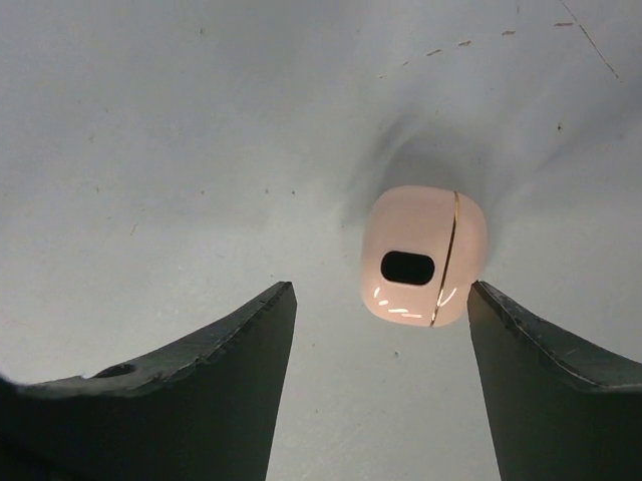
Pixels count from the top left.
hmm, the pale pink charging case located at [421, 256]... left of my hand or right?
Options: left | right
right
How far does the arm still need to advance before the fingertips are even with the pale pink charging case?
1.0 centimeters
